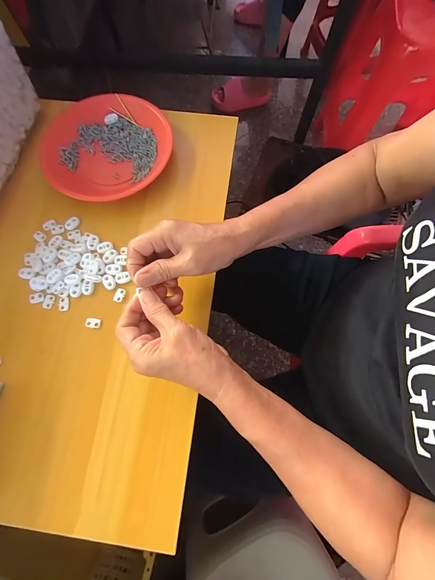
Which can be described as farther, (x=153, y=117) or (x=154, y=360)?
(x=153, y=117)

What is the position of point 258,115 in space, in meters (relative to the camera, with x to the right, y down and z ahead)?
(0.165, -0.711, 1.085)

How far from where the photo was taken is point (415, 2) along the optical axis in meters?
0.62

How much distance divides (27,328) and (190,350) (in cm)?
24.7

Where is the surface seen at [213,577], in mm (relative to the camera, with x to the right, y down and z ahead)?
(-8, 510, 472)

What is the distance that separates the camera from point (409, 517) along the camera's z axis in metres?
0.22

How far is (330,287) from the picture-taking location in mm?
436

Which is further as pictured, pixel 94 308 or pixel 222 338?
pixel 222 338

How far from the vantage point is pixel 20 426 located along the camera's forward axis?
1.051ft

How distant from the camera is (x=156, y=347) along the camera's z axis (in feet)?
0.84

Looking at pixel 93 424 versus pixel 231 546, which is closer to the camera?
pixel 93 424

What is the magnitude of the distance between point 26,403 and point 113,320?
0.460 ft

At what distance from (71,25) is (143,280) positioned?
4.736 ft

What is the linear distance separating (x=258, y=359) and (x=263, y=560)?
0.46 m

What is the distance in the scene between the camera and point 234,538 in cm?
50.0

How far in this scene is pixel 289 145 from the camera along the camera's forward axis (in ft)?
2.14

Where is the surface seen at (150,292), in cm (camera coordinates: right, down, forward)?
(-7.2, 0.2, 28.3)

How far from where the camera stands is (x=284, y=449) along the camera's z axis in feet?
0.79

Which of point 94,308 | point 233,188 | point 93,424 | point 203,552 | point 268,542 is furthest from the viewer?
point 233,188

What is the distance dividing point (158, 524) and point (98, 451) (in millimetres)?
101

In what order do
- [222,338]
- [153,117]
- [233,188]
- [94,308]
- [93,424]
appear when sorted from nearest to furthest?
[93,424], [94,308], [153,117], [222,338], [233,188]

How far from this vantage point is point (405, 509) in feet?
0.76

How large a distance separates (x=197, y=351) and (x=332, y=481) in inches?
6.49
